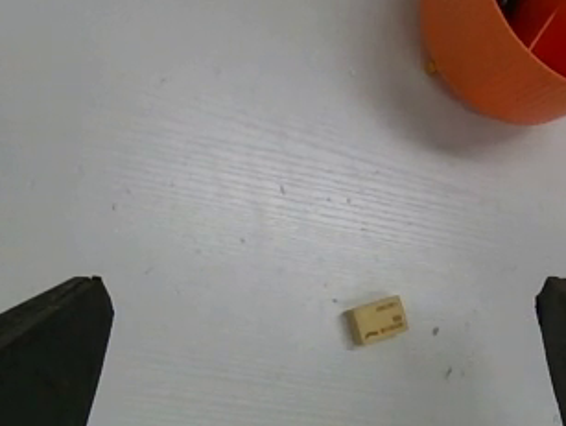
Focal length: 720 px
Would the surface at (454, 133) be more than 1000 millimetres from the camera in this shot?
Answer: no
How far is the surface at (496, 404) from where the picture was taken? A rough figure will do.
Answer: 450 millimetres or so.
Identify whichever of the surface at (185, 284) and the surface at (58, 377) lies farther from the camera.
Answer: It would be the surface at (185, 284).
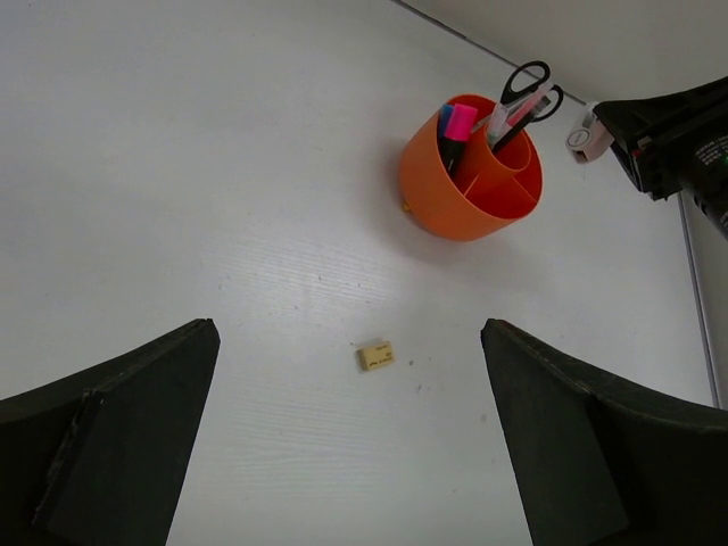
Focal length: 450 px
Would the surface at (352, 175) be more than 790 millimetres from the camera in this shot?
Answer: no
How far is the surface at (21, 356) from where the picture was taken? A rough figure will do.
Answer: 322 millimetres or so.
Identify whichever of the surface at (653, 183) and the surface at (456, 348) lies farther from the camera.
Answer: It would be the surface at (456, 348).
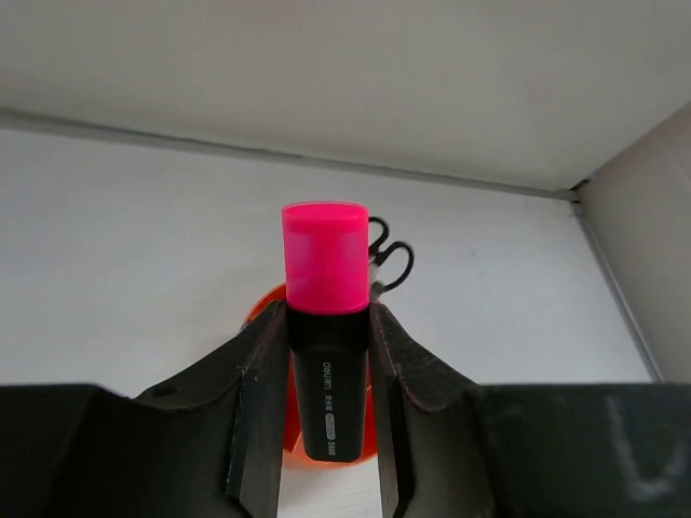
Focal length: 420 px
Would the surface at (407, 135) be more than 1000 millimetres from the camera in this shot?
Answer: no
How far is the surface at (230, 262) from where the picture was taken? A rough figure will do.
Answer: 433 millimetres or so.
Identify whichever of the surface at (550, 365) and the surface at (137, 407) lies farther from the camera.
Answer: It would be the surface at (550, 365).
